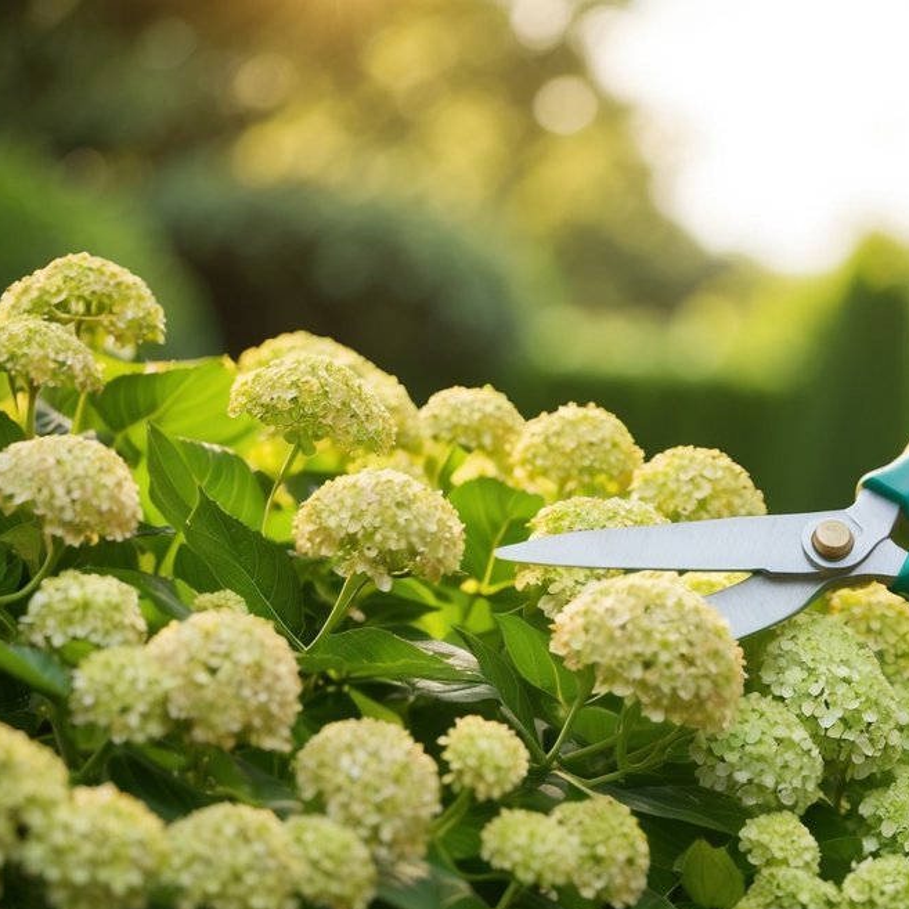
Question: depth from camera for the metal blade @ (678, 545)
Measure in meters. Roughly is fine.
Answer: It's 0.85 meters away.

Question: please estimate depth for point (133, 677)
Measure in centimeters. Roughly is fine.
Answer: Approximately 69 centimeters.

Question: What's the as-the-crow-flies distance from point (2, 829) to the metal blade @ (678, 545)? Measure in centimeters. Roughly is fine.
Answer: Just about 29 centimeters.

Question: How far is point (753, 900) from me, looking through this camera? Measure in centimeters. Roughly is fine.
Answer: It's roughly 76 centimeters from the lens.

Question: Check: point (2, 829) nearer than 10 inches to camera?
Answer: No.

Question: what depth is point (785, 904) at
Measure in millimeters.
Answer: Depth: 761 millimeters.

